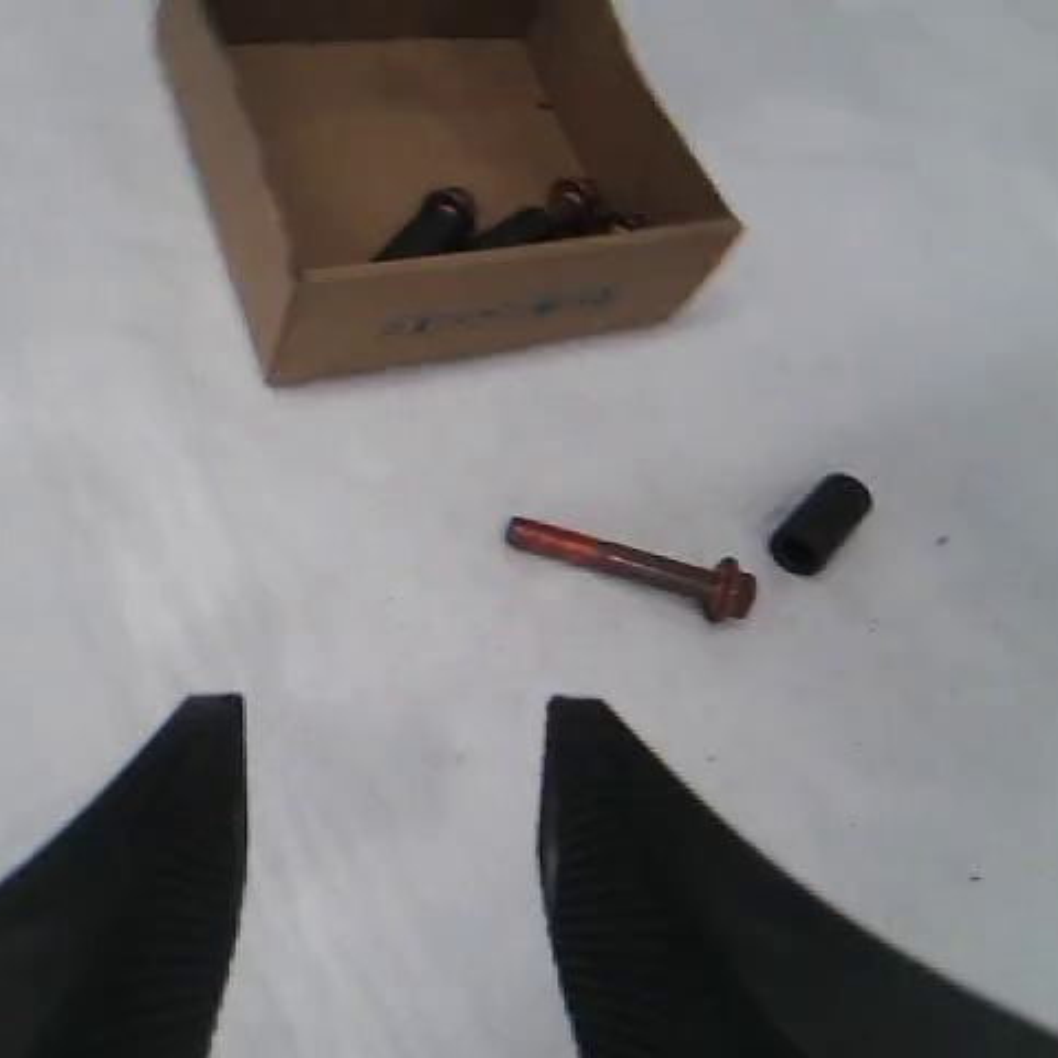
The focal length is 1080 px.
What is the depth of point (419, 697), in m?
0.29
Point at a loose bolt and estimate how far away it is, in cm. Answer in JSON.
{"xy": [629, 567], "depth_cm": 31.5}
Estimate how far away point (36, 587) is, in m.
0.28
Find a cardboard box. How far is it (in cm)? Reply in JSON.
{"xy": [441, 309], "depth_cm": 32.4}
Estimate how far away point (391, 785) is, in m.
0.28
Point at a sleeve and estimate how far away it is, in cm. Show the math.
Pixel: (821, 523)
Opposite edges: (782, 569), (858, 480)
Span in pixels = √((858 − 782)² + (569 − 480)²) = 117 px
Real span ≈ 3.7 cm
Distance from the camera = focal length × real span ÷ span in pixels = 1080 × 3.7 ÷ 117 = 34.2 cm
